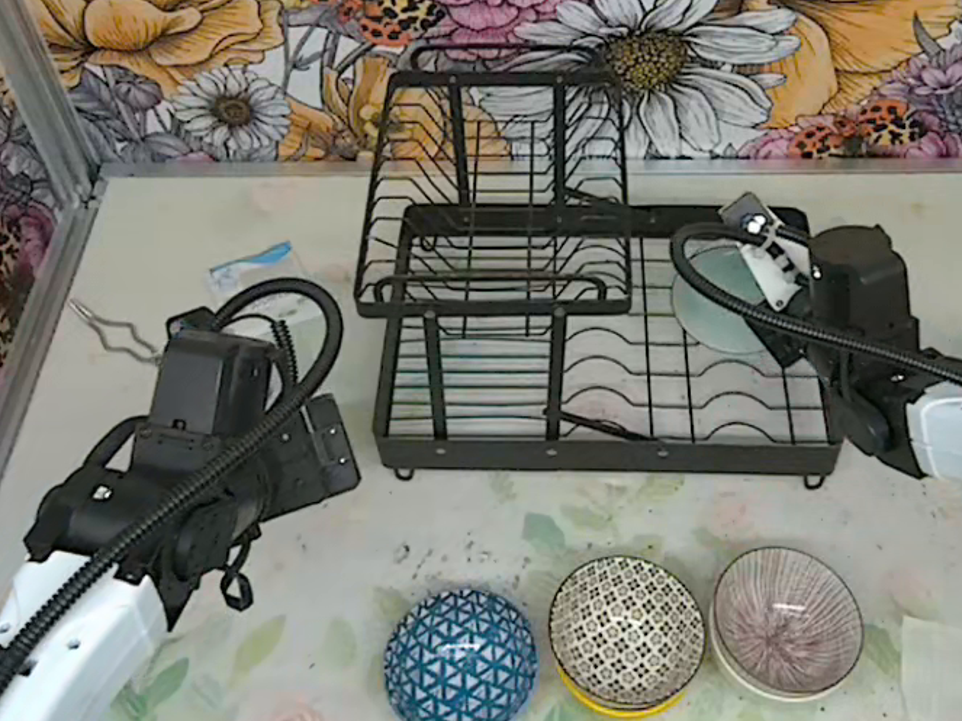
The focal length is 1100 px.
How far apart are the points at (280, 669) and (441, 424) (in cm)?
23.1
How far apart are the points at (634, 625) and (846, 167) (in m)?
0.64
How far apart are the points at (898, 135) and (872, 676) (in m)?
0.63
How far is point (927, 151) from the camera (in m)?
1.28
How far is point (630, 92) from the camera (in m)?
1.21
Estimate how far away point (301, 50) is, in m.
1.16
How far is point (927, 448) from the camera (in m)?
0.69
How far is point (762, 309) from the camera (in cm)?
87.5
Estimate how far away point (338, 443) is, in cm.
74.9
